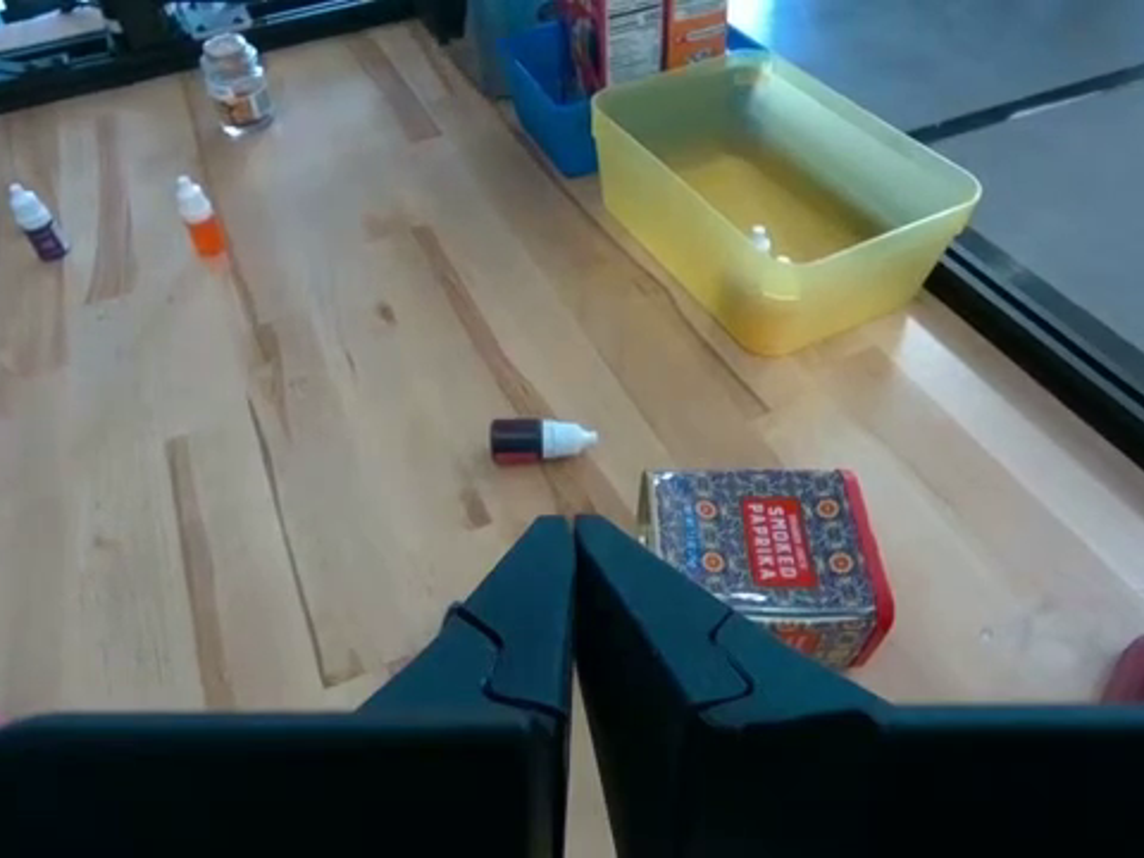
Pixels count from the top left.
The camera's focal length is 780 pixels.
Edge to edge, the yellow tray spans 20.9 centimeters.
The distance from the camera to the yellow tray is 50.4 centimeters.
